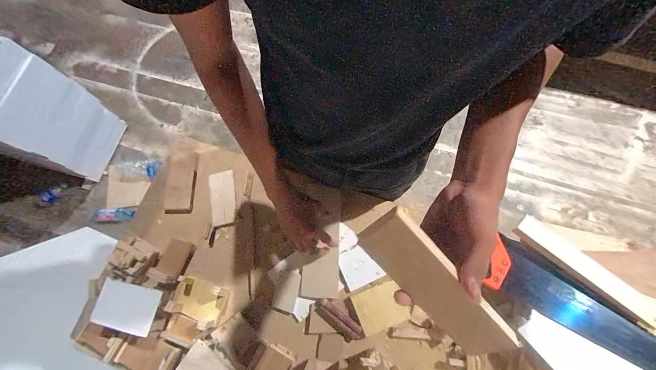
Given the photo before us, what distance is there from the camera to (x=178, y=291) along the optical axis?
1.993 ft

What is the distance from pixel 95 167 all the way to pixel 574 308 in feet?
6.315

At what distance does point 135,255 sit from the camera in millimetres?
609

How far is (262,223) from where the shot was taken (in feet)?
2.144

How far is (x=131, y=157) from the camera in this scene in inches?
63.60

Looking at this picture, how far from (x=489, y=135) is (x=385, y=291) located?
393mm

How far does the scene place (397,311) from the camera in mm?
579

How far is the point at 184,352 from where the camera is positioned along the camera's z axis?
0.577 meters

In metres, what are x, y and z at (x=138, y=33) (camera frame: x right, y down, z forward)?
(-1.202, -0.955, 1.743)

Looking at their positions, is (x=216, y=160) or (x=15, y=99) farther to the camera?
(x=15, y=99)

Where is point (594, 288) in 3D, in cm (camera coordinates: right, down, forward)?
(49.8, 19.4, 51.5)

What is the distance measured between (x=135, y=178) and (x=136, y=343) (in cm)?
110.2

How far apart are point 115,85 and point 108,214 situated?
2.803 ft

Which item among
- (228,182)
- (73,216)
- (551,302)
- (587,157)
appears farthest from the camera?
(587,157)

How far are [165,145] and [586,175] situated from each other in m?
2.371

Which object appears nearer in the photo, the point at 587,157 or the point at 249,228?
the point at 249,228

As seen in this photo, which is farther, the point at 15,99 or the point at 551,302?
the point at 15,99

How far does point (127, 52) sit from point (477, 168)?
2.142 metres

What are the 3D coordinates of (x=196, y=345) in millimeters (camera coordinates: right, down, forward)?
(-256, 313, 537)

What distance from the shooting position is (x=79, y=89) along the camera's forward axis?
129.5 cm

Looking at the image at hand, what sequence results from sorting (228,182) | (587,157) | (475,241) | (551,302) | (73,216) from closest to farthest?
(475,241) < (551,302) < (228,182) < (73,216) < (587,157)

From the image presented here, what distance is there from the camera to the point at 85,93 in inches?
52.57

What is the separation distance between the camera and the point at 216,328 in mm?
583
